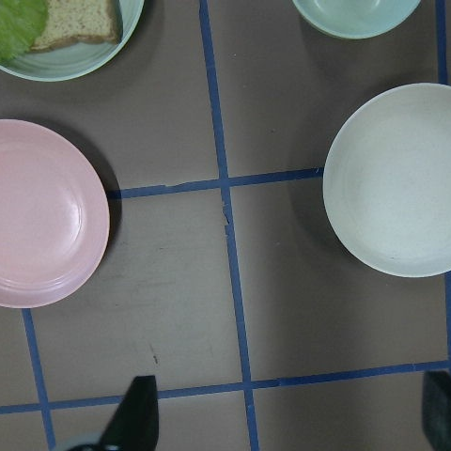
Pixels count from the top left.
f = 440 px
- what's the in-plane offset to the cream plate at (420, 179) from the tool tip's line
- Right by 16.6 centimetres / up by 7.3 centimetres.
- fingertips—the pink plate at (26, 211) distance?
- 41.6 centimetres.
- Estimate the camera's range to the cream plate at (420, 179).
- 47.3 centimetres.
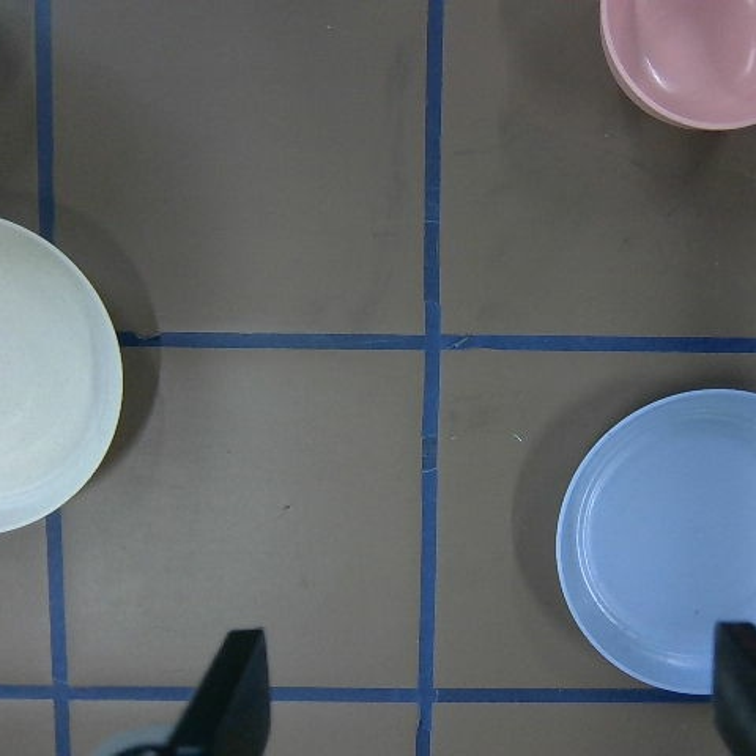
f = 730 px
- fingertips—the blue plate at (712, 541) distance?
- 37.5 centimetres.
